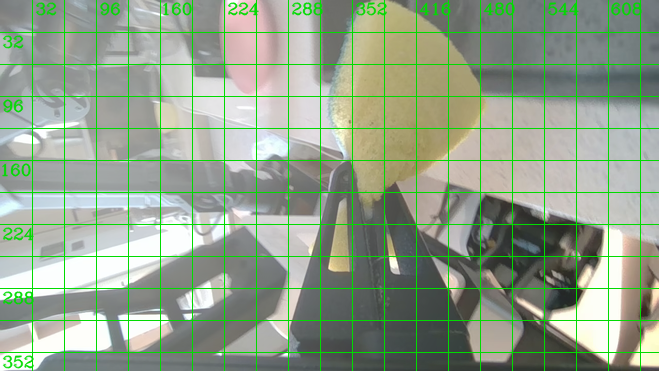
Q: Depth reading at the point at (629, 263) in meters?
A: 0.793 meters
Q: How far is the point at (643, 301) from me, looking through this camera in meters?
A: 0.805 meters
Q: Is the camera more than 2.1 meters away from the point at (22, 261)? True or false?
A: true
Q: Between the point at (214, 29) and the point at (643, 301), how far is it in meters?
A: 1.294 meters
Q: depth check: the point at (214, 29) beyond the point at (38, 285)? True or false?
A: false
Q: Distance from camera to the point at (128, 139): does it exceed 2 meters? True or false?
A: false
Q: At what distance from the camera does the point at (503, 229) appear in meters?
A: 1.008 meters
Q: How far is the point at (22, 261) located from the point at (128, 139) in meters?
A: 2.497 meters
